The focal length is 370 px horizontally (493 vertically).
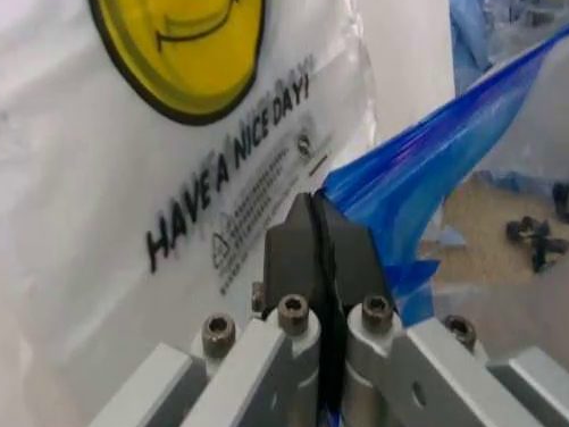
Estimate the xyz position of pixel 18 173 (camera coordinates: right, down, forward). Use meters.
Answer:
(-0.105, -0.012, 0.145)

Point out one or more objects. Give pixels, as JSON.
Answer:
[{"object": "blue strip", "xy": [429, 167]}]

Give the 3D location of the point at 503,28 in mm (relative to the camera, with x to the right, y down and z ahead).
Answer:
(473, -298, 803)

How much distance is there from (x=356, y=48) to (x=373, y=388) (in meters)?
0.329

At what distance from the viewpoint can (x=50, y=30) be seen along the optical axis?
158mm

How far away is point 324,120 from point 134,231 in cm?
21.3

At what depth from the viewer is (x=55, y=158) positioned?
0.155m

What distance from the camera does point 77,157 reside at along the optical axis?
6.42 inches

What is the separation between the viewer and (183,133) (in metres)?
0.216

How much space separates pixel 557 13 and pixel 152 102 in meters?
0.777

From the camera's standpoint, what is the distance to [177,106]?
213mm

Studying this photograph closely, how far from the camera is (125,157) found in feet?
0.598

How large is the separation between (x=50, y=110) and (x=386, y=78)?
1.382 ft

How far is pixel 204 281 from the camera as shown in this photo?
0.222 metres

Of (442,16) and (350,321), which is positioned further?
(442,16)

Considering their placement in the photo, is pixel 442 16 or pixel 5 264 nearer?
pixel 5 264

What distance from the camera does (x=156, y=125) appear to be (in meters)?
0.199

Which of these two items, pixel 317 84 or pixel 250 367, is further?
pixel 317 84
